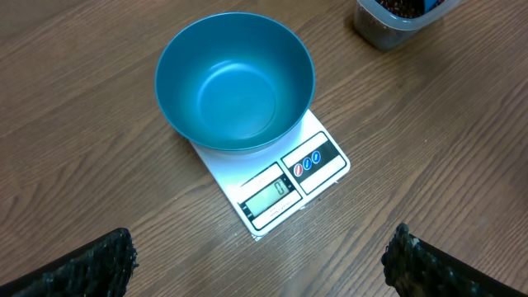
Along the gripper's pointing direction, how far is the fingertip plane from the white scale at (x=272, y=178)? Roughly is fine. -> About 21 cm along the axis.
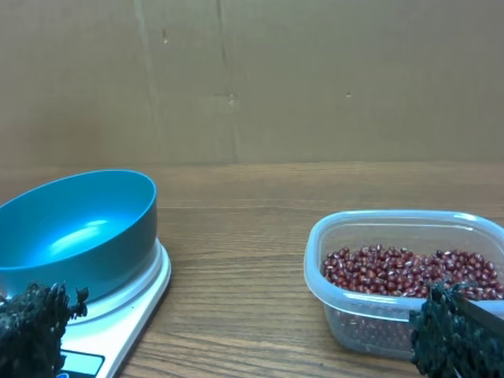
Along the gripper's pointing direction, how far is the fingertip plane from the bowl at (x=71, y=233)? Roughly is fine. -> About 27 cm along the axis.
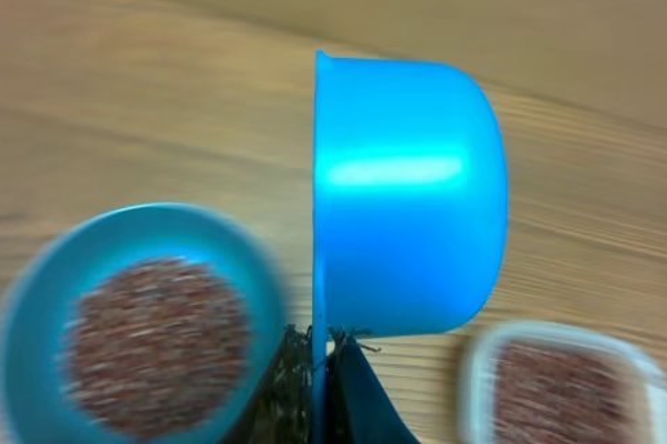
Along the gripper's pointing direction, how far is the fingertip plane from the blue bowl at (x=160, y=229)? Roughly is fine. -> About 20 cm along the axis.
